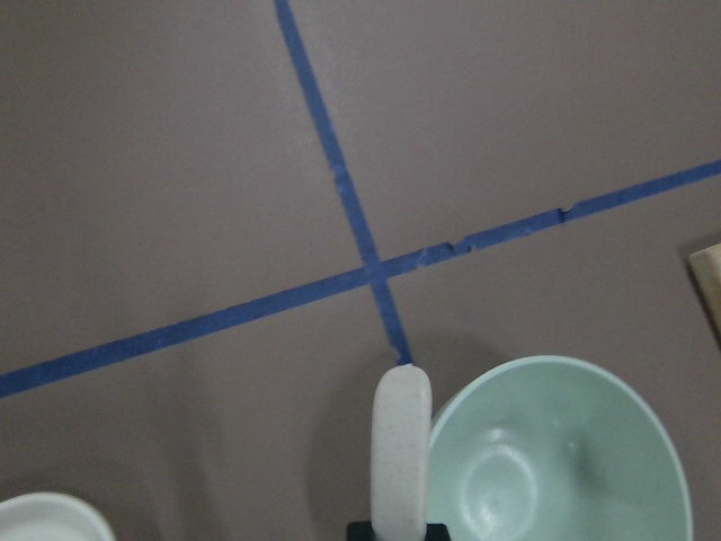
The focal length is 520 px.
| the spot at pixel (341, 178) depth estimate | 29.6 cm |
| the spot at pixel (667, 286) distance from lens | 32.9 cm |
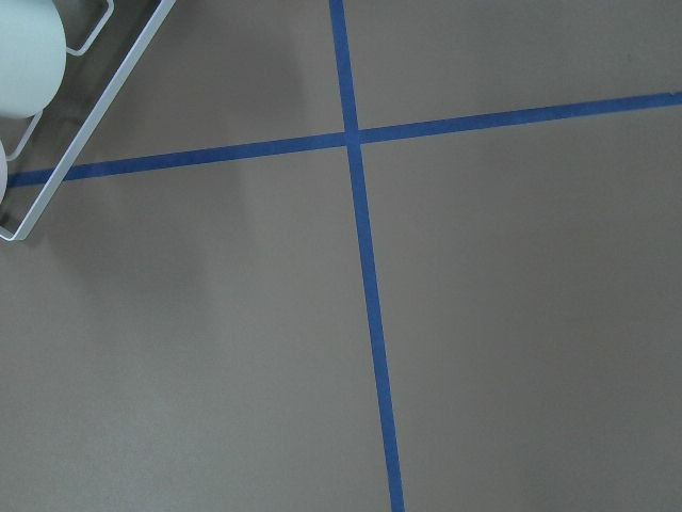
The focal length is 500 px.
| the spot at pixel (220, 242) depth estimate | 36.6 cm |
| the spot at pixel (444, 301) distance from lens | 37.2 cm |
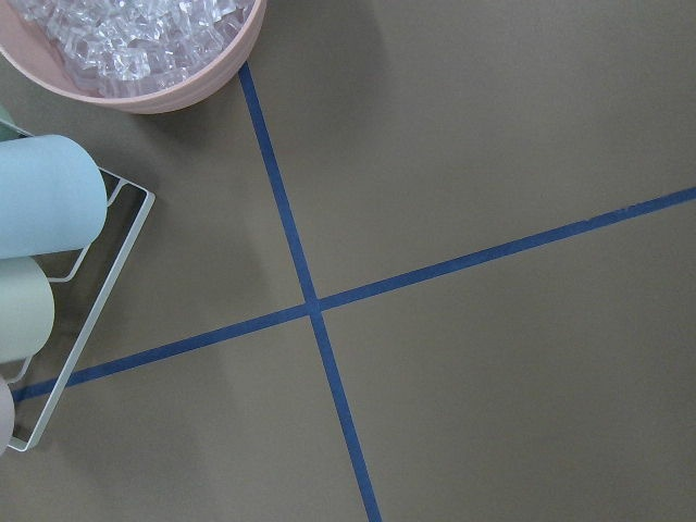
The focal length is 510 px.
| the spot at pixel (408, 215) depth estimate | 41.7 cm |
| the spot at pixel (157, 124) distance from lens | 42.5 cm |
